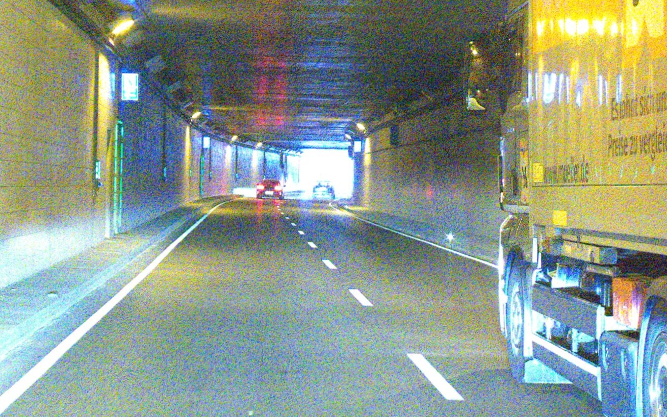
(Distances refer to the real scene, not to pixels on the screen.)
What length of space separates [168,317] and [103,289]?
11.1 feet

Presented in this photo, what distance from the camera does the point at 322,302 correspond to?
2175cm

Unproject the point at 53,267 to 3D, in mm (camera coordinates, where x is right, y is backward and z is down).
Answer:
(-3729, -23217, 790)

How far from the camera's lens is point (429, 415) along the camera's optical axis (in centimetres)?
1171

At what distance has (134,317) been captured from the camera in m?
18.9

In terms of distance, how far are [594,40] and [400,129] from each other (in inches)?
2715

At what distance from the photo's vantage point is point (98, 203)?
29.4 m

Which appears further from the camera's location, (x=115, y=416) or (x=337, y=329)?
(x=337, y=329)

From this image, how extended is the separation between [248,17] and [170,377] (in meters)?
21.0

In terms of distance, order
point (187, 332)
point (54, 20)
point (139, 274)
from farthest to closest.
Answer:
point (139, 274) > point (54, 20) > point (187, 332)

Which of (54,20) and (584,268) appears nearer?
(584,268)

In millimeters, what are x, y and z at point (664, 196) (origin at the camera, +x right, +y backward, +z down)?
(1648, -8760, -58)

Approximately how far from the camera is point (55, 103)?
75.9 ft

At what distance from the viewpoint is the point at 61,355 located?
49.3 feet

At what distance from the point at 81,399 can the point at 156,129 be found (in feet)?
108

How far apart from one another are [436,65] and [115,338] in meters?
32.3

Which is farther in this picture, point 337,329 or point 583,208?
point 337,329

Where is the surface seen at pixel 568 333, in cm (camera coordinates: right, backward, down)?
(166, -1239, 88)

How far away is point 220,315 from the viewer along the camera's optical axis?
63.9 feet

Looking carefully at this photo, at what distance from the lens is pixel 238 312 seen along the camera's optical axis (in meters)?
20.1

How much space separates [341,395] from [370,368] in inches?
67.6

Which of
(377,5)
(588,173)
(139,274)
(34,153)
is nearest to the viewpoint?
(588,173)

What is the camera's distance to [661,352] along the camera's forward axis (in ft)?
30.3
